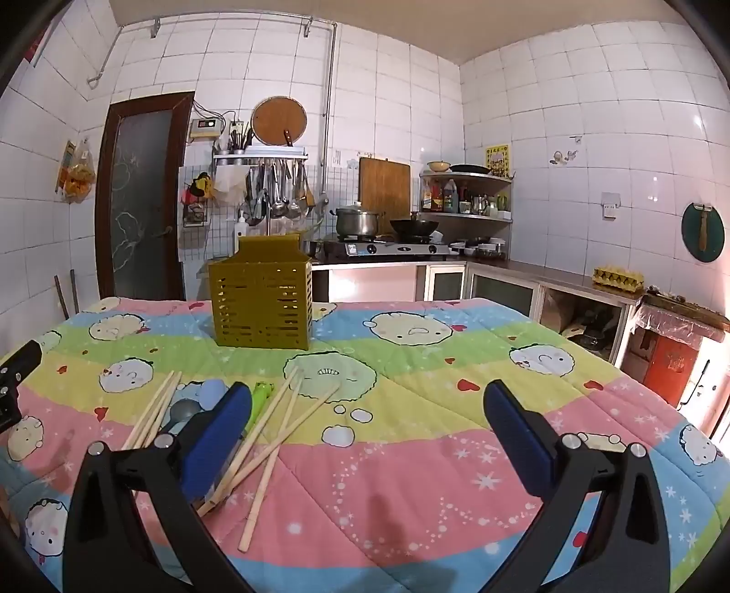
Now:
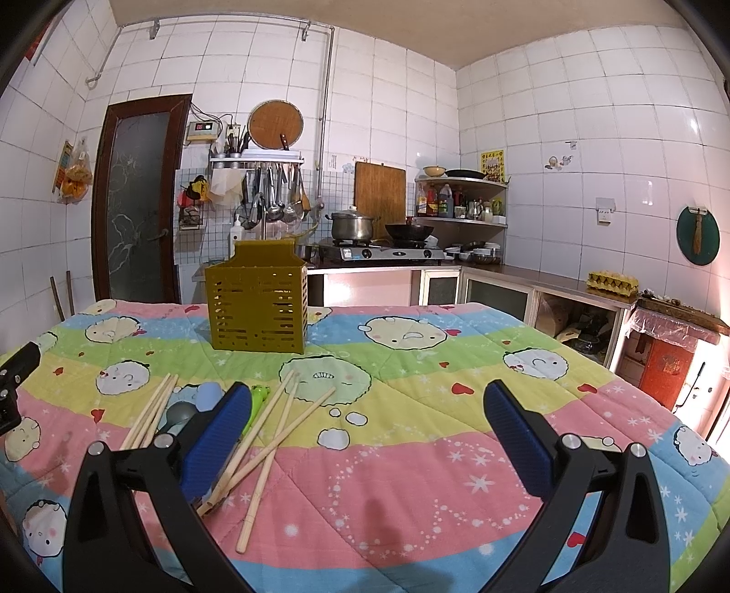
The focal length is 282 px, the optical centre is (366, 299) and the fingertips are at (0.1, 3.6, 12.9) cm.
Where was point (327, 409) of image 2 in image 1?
[332, 406]
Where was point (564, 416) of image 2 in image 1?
[570, 413]
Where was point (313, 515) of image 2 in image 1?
[317, 513]
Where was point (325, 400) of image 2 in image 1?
[329, 396]
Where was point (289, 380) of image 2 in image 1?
[293, 377]
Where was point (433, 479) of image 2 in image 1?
[439, 476]
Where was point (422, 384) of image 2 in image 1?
[428, 380]
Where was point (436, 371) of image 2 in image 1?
[442, 367]
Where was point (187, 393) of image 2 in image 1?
[191, 391]
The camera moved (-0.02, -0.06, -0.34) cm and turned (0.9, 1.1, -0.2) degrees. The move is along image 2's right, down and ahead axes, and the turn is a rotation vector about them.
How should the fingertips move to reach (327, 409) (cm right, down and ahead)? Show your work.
Same point in image 1: (332, 406)
Lens distortion: small
With the camera's turn undone = (332, 406) rotated by (-0.9, -1.1, 0.2) degrees = (326, 411)
Parallax in y = 411 - 409 = 2 px, too small to triangulate
Estimated depth ~ 27.4 cm
Right of the camera ~ -3.9 cm
Down from the camera ~ 11.4 cm
Offset = (right, down, depth) - fingertips = (-3.9, 11.4, 27.4) - (0.1, 3.6, 12.9) = (-4.0, 7.8, 14.5) cm
Is that point where the fingertips would close? no
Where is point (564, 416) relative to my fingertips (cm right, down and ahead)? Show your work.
Same point in image 1: (570, 413)
Lens distortion: too large to triangulate
Estimated depth ~ 22.5 cm
Right of the camera ~ 21.0 cm
Down from the camera ~ 12.4 cm
Offset = (right, down, depth) - fingertips = (21.0, 12.4, 22.5) - (0.1, 3.6, 12.9) = (20.9, 8.8, 9.6) cm
Is that point where the fingertips would close? no
